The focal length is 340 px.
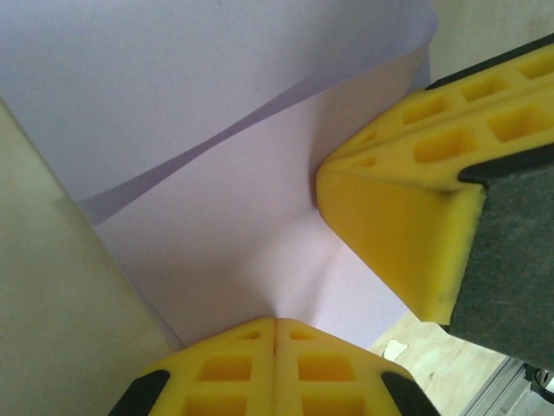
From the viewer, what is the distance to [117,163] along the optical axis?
0.061 metres

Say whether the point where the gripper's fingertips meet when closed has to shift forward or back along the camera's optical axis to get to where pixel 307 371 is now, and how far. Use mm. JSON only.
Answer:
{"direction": "back", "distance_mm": 21}

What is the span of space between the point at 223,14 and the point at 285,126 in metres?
0.026

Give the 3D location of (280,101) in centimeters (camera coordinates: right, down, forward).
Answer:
(0.2, -2.4, 7.6)

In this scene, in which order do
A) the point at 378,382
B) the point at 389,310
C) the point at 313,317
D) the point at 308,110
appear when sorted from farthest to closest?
1. the point at 389,310
2. the point at 313,317
3. the point at 308,110
4. the point at 378,382

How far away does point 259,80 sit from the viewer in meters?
0.071

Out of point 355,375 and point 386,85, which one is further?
point 386,85

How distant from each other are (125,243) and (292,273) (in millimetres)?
44

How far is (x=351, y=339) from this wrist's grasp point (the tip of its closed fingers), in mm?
36

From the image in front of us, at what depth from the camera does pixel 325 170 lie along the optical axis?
8.1cm

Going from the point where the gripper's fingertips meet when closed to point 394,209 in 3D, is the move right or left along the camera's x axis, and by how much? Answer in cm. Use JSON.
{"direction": "right", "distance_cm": 2.2}

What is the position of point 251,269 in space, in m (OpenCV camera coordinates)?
(-0.005, 0.014, 0.084)

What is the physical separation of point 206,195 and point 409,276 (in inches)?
1.75

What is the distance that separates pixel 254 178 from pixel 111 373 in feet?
0.170

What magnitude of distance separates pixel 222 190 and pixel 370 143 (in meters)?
0.037

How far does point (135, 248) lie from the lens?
6.7cm

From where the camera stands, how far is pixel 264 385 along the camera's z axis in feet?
0.195

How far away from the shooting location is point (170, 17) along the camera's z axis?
0.193 feet

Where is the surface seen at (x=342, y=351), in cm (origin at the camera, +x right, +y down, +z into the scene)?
(1.5, 2.9, 7.1)

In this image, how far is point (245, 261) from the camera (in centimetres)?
8.2

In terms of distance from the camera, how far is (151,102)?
0.061 meters

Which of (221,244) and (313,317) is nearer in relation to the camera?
(221,244)

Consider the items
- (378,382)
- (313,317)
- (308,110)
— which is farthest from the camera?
(313,317)

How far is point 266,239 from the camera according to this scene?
8.4 centimetres

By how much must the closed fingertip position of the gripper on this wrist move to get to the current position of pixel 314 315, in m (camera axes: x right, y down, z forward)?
(0.012, -0.003, 0.008)

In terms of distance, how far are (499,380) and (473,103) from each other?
9.28 inches

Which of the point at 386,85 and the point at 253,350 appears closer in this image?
the point at 253,350
